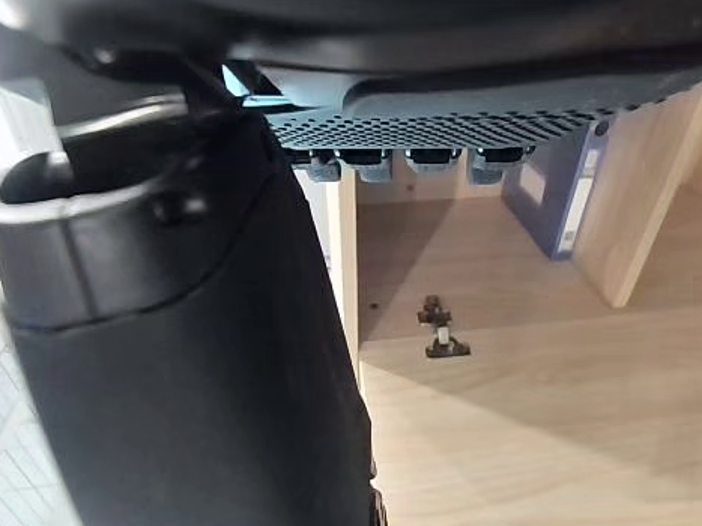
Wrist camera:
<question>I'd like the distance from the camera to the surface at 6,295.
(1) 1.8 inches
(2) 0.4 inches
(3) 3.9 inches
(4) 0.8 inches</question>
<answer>1</answer>
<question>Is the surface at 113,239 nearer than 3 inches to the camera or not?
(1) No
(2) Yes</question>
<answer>2</answer>
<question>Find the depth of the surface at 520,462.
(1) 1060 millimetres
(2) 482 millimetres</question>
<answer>2</answer>
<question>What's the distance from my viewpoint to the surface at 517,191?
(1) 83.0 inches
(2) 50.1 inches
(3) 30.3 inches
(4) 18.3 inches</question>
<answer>3</answer>
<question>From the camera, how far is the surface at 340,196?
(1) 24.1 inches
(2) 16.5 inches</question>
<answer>2</answer>
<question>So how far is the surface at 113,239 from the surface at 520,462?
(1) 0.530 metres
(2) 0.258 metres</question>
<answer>1</answer>
